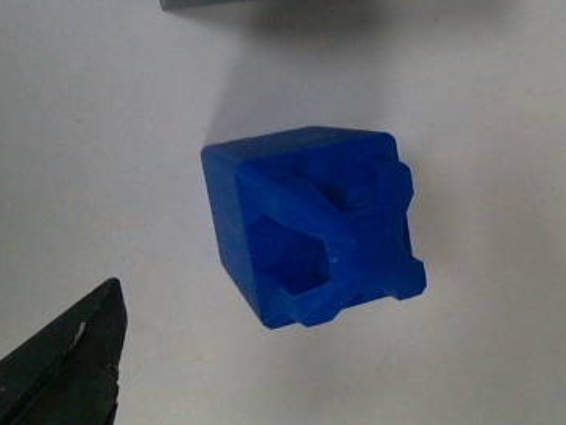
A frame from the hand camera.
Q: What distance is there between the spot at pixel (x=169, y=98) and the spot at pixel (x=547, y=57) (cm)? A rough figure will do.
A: around 16 cm
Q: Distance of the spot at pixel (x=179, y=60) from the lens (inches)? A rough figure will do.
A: around 9 in
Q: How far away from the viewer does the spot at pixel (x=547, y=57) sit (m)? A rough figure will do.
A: around 0.26 m
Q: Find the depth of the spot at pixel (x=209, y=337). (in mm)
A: around 236 mm
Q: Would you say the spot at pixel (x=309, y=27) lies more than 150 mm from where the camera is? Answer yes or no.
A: yes
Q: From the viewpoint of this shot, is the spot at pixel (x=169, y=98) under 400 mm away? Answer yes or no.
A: yes
